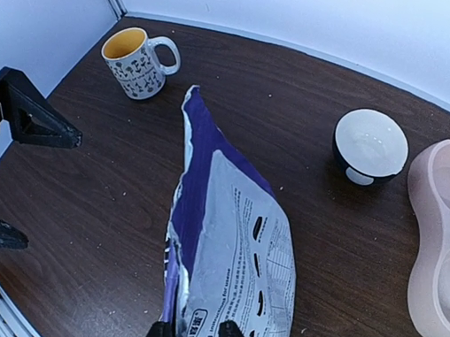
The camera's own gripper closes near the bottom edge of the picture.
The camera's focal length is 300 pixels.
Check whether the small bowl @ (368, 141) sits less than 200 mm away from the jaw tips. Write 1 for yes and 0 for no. 0
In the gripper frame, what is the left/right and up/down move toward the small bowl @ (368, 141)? right: 270 mm; down: 31 mm
